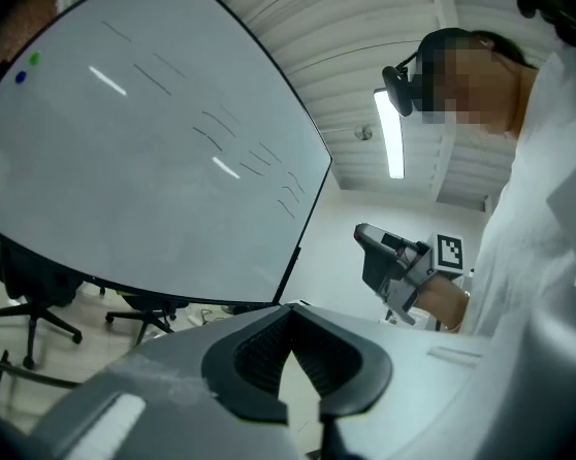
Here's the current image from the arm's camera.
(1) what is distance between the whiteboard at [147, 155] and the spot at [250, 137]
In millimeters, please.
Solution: Roughly 304mm in a straight line.
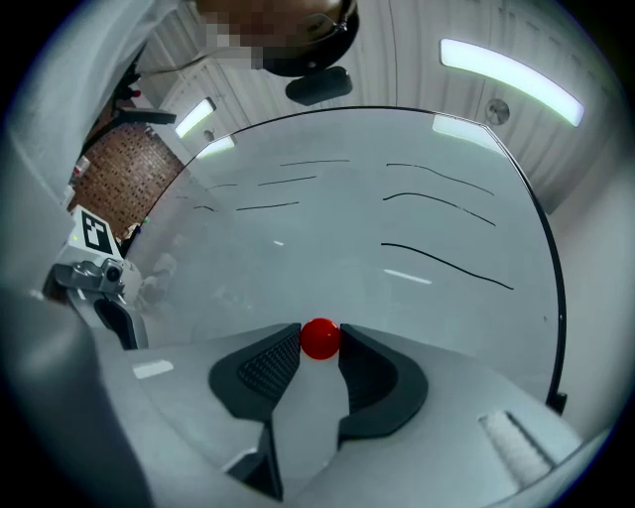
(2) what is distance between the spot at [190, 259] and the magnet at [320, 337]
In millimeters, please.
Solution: Roughly 233mm in a straight line.
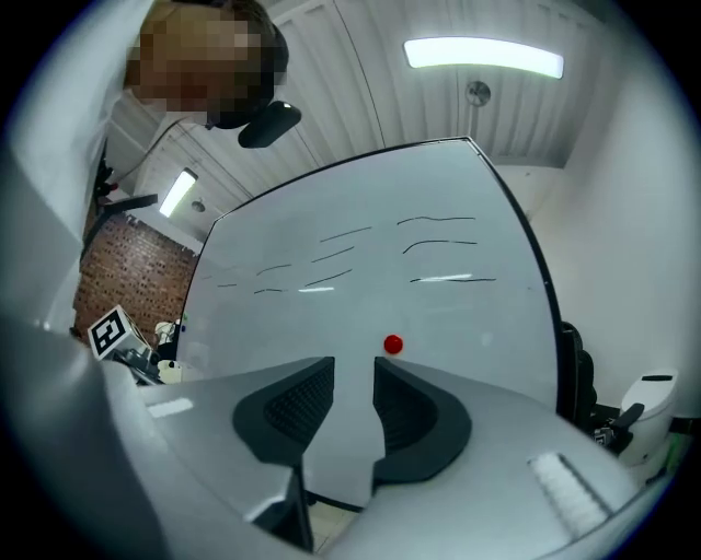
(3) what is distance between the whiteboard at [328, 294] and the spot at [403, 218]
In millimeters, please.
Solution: Roughly 207mm in a straight line.
